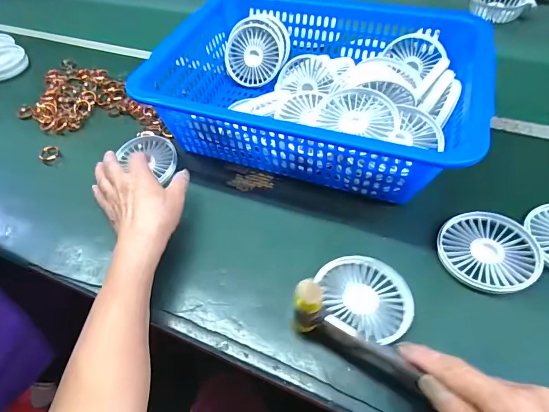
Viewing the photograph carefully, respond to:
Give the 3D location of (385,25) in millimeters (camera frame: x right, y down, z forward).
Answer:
(148, -244, 513)

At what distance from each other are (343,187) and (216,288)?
18.6 cm

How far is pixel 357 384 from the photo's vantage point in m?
0.324

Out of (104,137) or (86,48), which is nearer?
(104,137)

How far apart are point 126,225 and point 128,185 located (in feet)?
0.149

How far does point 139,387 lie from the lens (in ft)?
1.032

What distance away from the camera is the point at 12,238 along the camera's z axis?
1.348 ft

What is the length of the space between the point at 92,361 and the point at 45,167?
1.058ft

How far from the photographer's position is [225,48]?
0.562 meters

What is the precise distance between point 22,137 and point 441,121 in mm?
573

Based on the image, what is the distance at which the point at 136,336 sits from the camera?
1.038 feet

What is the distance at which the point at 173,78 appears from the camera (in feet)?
1.532

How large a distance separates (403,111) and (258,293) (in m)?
0.255

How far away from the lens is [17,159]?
0.496 m

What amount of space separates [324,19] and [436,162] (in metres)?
0.300

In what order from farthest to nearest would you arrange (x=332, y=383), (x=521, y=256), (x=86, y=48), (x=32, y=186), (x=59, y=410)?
1. (x=86, y=48)
2. (x=32, y=186)
3. (x=521, y=256)
4. (x=332, y=383)
5. (x=59, y=410)

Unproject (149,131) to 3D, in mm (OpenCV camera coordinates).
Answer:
(-179, -106, 507)

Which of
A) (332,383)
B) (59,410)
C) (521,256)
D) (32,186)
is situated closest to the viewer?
(59,410)

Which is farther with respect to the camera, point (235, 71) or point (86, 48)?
point (86, 48)

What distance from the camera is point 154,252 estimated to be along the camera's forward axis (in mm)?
339

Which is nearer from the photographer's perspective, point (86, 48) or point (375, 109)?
point (375, 109)

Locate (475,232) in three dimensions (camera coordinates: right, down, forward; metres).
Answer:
(0.207, 0.028, 0.403)

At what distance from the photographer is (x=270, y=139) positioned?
1.313ft
